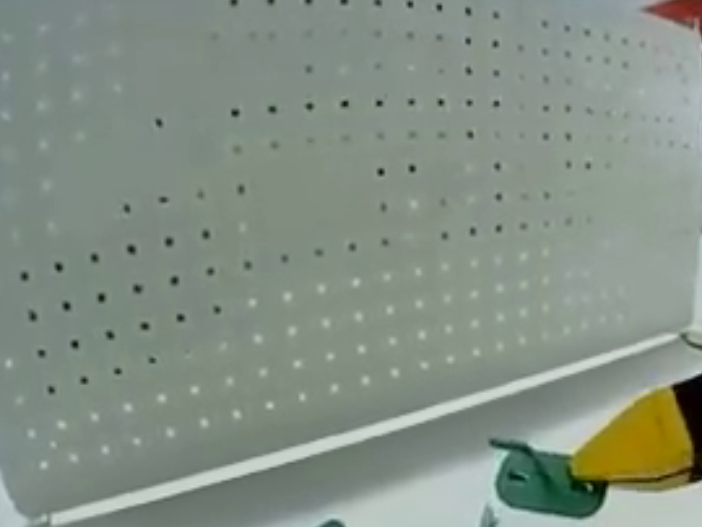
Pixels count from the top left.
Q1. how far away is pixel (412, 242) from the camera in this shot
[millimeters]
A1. 416

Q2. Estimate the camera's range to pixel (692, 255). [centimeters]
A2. 54.6

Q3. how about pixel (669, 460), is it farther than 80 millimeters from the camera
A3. yes

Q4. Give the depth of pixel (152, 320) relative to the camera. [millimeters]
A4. 354

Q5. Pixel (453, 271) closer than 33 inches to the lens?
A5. yes

